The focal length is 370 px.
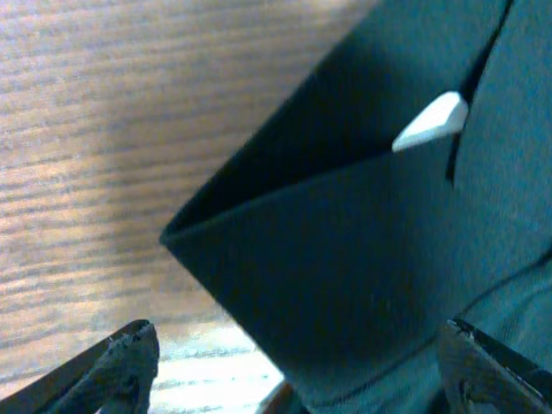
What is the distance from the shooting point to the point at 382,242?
4.78 inches

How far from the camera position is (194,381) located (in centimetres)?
13.2

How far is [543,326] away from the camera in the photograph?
4.94 inches

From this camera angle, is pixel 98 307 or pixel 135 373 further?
pixel 98 307

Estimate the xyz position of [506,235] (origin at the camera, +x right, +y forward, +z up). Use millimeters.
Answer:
(81, 125, -10)

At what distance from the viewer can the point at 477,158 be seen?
123 mm

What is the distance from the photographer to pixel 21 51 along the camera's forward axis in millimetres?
133

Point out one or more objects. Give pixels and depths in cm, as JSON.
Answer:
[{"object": "white tag", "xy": [431, 121], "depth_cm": 12.4}]

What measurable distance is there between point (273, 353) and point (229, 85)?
9.0 cm

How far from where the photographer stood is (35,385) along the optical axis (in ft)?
0.21

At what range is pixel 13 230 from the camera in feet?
0.43

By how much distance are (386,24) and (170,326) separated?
0.410 ft

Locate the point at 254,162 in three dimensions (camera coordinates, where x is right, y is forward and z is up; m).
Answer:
(-0.006, 0.114, 0.013)

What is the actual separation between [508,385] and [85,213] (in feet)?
0.43

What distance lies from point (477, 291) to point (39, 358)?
0.500ft

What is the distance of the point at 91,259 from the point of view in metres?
0.13
